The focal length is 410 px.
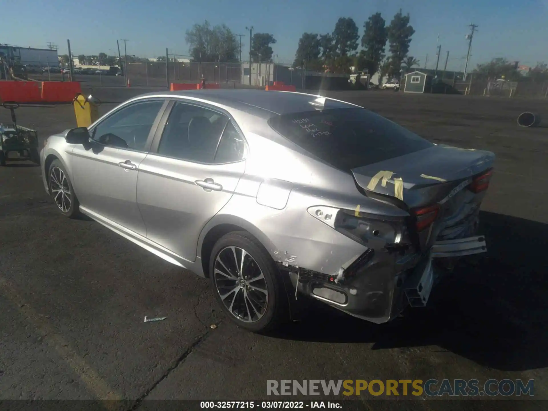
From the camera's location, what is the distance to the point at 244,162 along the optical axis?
299 centimetres

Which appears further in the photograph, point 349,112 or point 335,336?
point 349,112

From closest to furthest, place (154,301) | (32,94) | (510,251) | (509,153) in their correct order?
(154,301), (510,251), (509,153), (32,94)

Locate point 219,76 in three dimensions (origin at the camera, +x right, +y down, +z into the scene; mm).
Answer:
(-5224, -12280, 38812)

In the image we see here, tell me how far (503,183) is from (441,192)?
5.78 m

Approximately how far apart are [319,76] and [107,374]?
57393 mm

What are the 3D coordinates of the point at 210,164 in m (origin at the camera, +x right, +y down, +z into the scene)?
(-0.50, -0.32, 3.19)

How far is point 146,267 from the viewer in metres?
4.03

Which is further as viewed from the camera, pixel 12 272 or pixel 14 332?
pixel 12 272

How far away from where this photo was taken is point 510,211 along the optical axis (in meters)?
5.82

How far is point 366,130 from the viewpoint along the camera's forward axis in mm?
3350

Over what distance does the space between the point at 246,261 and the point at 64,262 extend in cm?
222

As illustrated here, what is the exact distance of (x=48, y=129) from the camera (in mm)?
11547

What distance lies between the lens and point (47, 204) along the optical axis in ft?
18.7

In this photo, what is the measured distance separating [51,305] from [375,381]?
260 cm

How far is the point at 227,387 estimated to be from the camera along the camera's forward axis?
254 centimetres

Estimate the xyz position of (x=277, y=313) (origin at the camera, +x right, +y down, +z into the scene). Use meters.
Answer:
(0.02, 0.75, 2.83)

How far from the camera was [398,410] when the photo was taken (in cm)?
241

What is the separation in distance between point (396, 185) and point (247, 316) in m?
1.48

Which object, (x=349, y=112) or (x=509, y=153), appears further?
(x=509, y=153)

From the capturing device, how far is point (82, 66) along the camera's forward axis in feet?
257

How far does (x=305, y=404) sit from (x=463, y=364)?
3.72ft

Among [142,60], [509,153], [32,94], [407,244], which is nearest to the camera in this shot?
[407,244]
